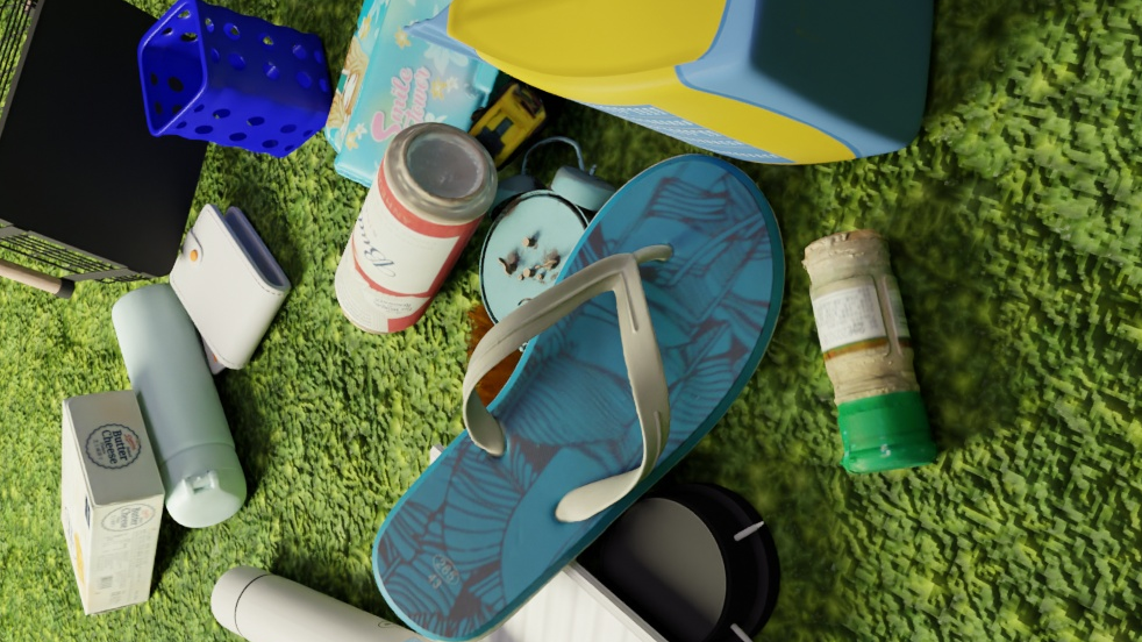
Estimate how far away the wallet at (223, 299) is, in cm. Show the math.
Edges: (196, 218), (259, 344)
Real size ≈ 11.7 cm
Size in pixels = √((259 − 196)² + (344 − 218)²) = 141 px
Focal length ≈ 1070 px
Distance from the camera = focal length × real size / size in pixels = 1070 × 11.7 / 141 = 88.8 cm
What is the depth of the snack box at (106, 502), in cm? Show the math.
Edges: (107, 392), (119, 607)
Real size ≈ 18.3 cm
Size in pixels = √((119 − 107)² + (607 − 392)²) = 215 px
Distance from the camera = focal length × real size / size in pixels = 1070 × 18.3 / 215 = 91.1 cm
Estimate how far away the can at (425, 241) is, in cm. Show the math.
Edges: (458, 128), (371, 332)
Real size ≈ 13.7 cm
Size in pixels = √((458 − 371)² + (332 − 128)²) = 222 px
Distance from the camera = focal length × real size / size in pixels = 1070 × 13.7 / 222 = 66.0 cm
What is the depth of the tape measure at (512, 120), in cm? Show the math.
Edges: (484, 147), (538, 93)
Real size ≈ 4.6 cm
Size in pixels = √((538 − 484)² + (147 − 93)²) = 76 px
Distance from the camera = focal length × real size / size in pixels = 1070 × 4.6 / 76 = 64.8 cm
